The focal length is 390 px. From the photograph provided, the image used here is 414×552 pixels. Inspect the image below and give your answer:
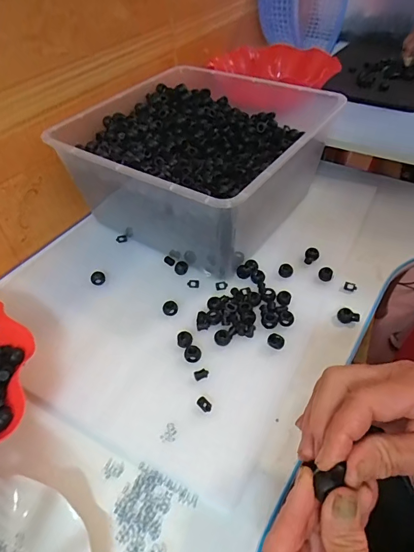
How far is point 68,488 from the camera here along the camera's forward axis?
0.337 m

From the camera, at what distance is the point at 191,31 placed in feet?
2.609

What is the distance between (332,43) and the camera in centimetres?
99.9

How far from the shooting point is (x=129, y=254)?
1.739 ft

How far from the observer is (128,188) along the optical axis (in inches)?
17.80

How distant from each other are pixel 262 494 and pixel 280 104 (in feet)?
1.837

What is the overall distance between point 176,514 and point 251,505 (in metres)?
0.062

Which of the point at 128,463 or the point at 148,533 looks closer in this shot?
the point at 148,533

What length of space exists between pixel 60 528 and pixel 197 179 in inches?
16.59

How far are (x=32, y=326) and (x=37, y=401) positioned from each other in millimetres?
93

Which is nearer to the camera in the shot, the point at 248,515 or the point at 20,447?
the point at 248,515

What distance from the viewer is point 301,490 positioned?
0.735 ft

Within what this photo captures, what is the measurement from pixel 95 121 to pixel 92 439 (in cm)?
41.7

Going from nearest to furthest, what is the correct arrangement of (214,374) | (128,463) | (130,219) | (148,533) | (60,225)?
(148,533) → (128,463) → (214,374) → (130,219) → (60,225)

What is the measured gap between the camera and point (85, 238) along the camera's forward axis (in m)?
0.571

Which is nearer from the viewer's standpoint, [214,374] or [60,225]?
[214,374]

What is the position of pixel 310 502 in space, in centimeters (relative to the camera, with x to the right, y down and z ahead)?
(5.9, 13.0, 22.1)

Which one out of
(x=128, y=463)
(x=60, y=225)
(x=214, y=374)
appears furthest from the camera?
(x=60, y=225)

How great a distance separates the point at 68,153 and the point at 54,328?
0.209 m

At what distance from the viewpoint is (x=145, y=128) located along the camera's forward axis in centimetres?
55.2

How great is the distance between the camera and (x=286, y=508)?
0.728 feet

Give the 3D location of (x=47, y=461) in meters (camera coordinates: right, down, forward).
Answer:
(-0.147, 0.171, 0.355)

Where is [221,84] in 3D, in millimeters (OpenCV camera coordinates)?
(25, -330, 663)
